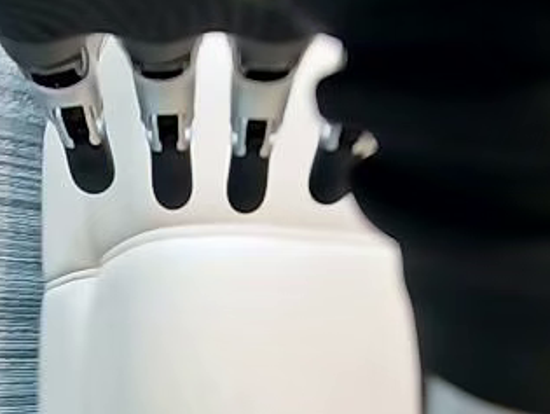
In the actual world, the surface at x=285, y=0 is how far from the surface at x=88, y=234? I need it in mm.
462

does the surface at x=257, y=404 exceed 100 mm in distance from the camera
yes

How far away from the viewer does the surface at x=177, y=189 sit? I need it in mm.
200

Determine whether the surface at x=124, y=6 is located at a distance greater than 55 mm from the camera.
yes

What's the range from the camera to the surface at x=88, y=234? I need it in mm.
494

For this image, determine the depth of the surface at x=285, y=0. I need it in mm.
68

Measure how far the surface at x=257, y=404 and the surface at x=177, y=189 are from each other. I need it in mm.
177

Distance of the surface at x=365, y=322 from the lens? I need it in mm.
364

